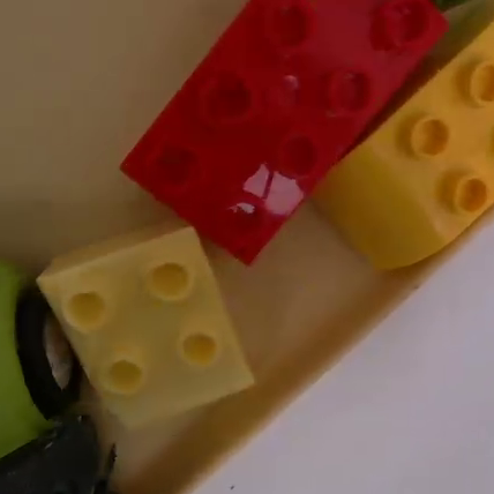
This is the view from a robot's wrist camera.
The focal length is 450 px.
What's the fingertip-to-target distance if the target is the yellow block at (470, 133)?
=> 7.5 centimetres
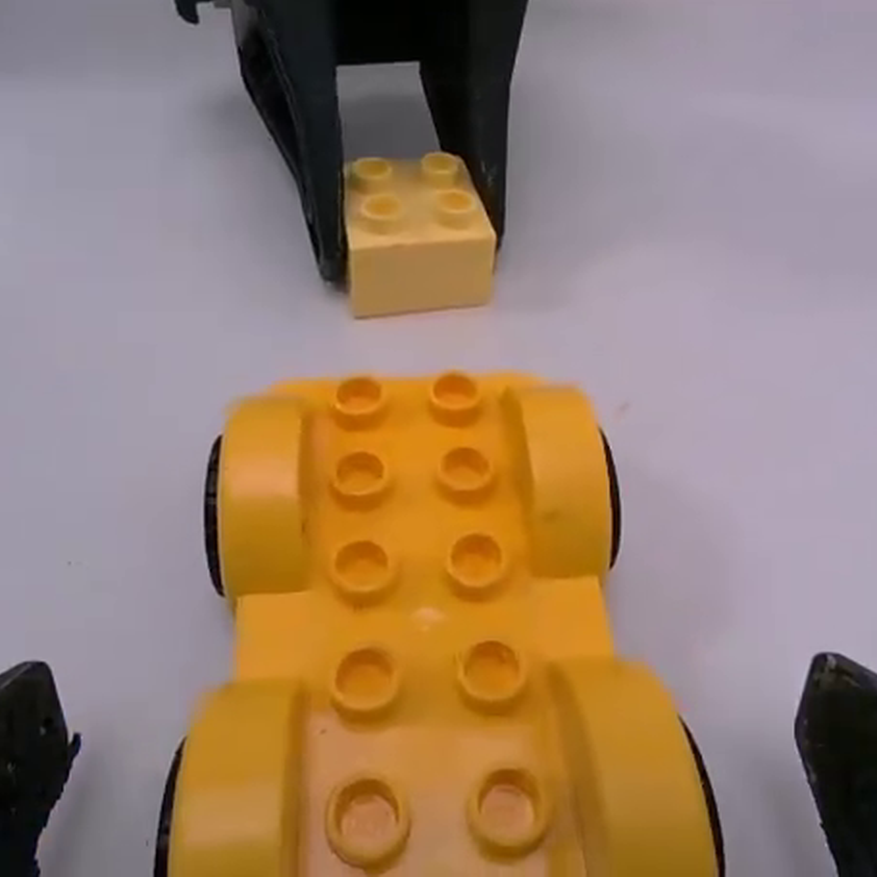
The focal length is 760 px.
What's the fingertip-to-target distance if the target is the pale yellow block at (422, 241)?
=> 10.0 centimetres
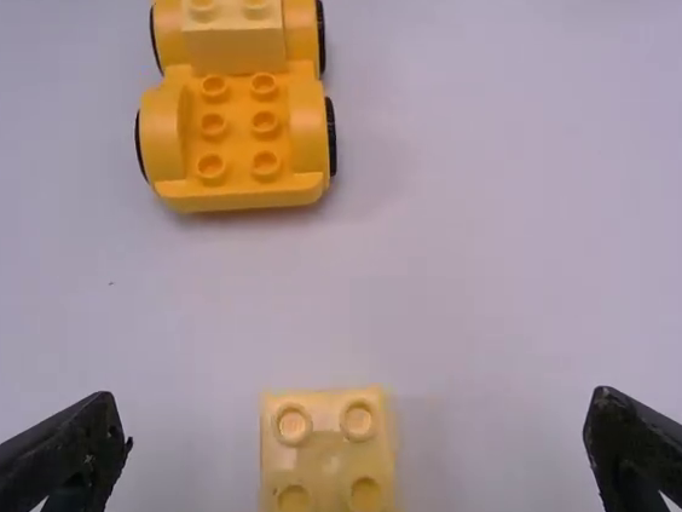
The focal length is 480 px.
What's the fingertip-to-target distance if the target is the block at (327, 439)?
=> 2.3 centimetres
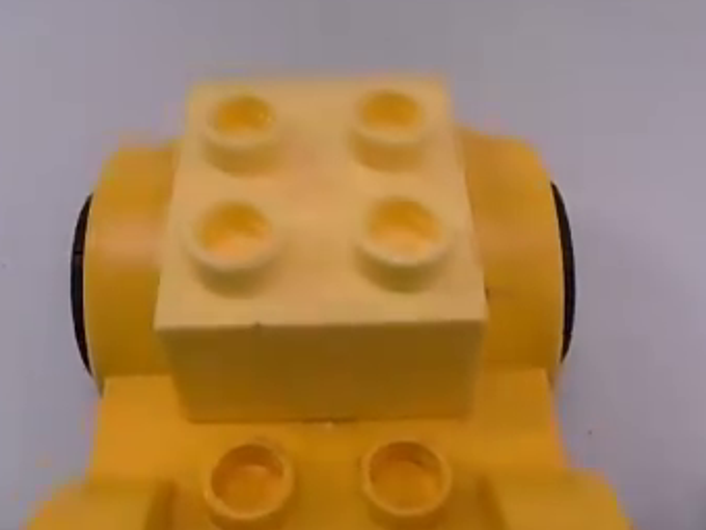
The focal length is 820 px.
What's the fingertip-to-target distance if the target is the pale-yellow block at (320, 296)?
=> 3.1 centimetres
